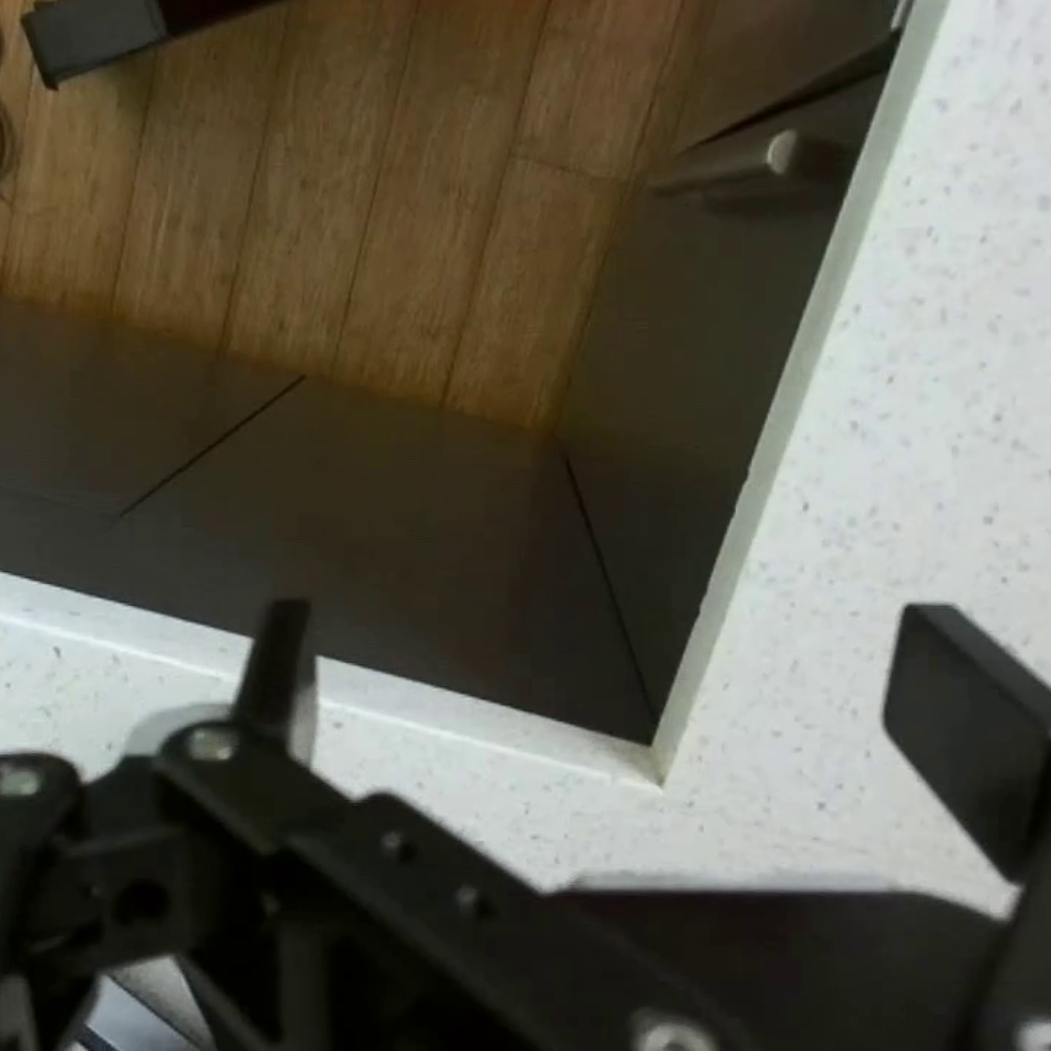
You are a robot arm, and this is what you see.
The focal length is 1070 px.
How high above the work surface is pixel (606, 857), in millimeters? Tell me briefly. Its height is 0 mm.
